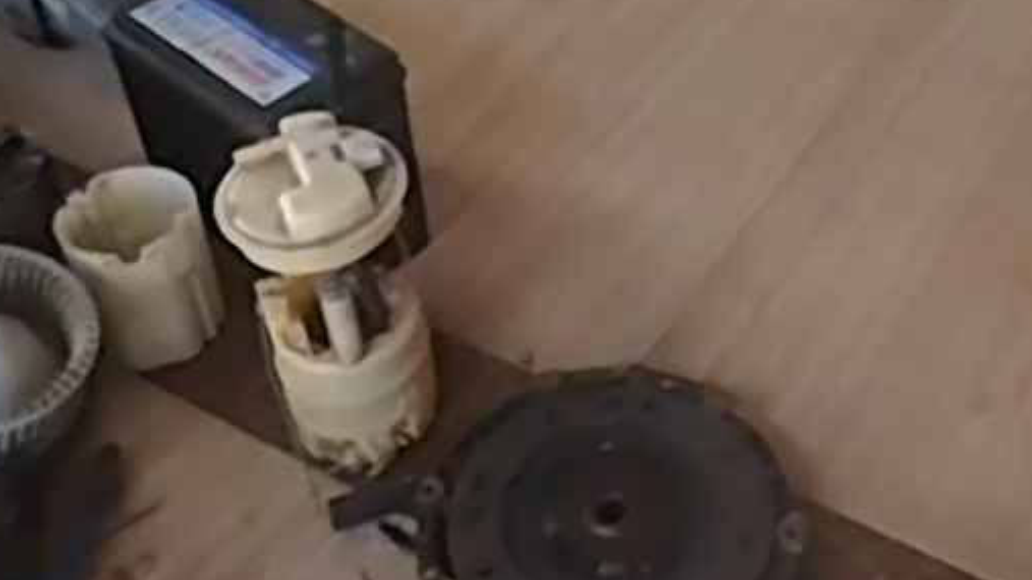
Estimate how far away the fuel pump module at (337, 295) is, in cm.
98.3
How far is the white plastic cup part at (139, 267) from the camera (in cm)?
109.2
